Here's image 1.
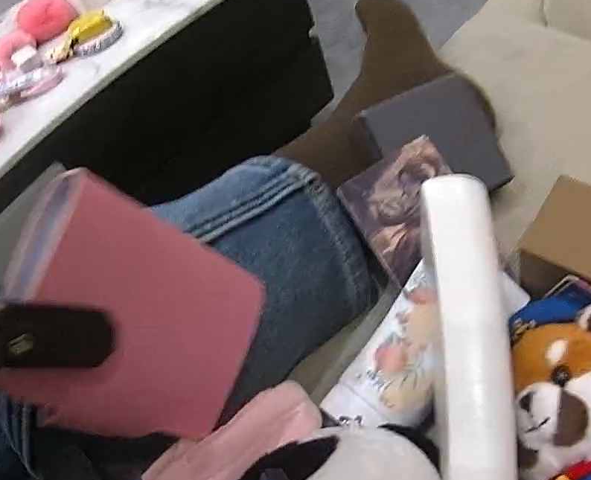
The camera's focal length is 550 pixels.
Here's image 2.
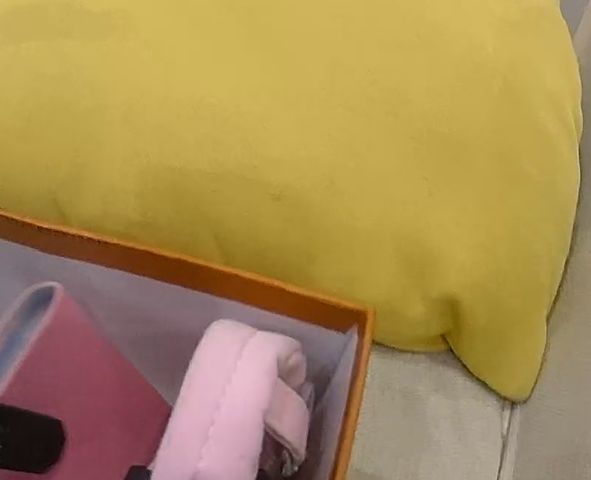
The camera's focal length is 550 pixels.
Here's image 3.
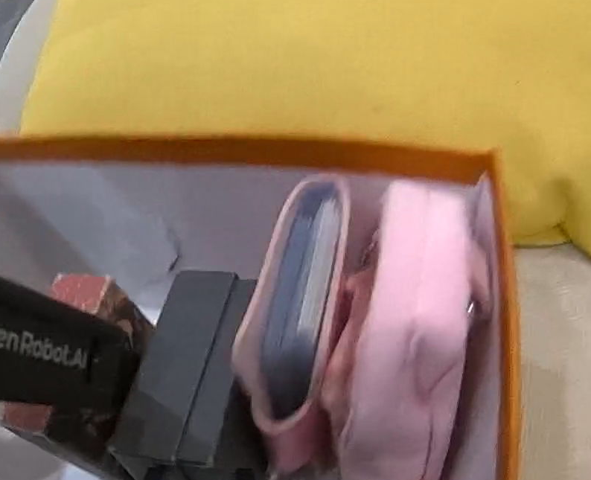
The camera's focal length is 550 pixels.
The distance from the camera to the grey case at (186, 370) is 15 cm.
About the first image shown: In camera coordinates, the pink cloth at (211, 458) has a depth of 19 cm.
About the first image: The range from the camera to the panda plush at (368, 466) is 18 cm.
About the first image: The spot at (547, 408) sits 19 cm from the camera.
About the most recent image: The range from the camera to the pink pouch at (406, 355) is 14 cm.
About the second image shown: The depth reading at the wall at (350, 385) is 15 cm.
